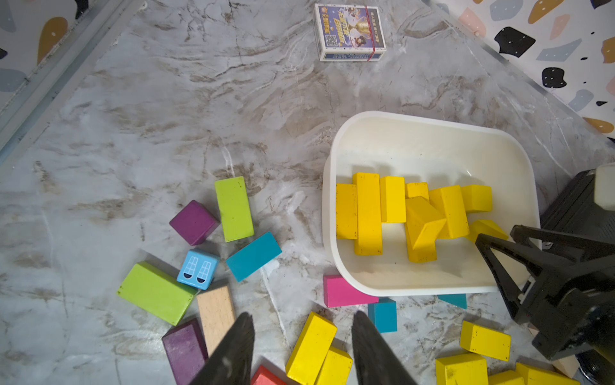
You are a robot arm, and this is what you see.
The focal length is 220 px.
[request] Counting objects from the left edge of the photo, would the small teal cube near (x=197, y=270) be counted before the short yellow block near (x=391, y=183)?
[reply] yes
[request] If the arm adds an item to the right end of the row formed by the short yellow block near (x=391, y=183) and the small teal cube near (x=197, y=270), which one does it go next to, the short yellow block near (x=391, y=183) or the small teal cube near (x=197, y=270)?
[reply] the short yellow block
